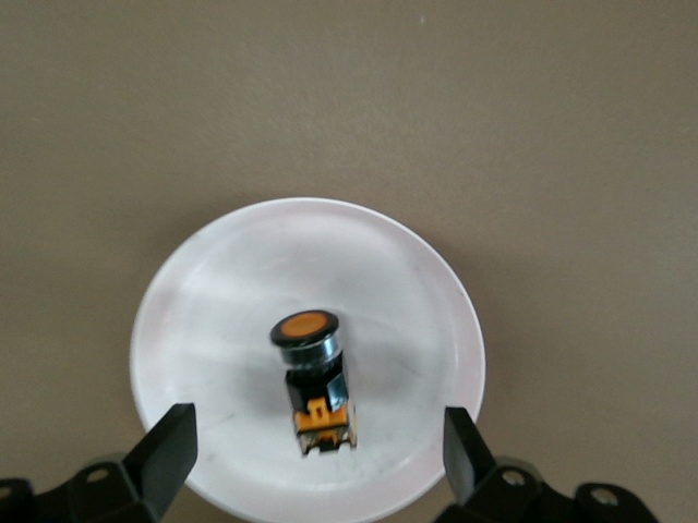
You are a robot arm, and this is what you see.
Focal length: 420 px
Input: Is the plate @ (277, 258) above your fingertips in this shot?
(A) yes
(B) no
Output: A
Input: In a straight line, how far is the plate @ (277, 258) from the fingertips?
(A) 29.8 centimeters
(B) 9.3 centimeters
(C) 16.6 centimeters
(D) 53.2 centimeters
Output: B
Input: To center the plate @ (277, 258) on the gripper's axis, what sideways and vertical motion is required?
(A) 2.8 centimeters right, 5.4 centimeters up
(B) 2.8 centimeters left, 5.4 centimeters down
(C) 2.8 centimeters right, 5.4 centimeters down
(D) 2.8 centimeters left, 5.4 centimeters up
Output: D
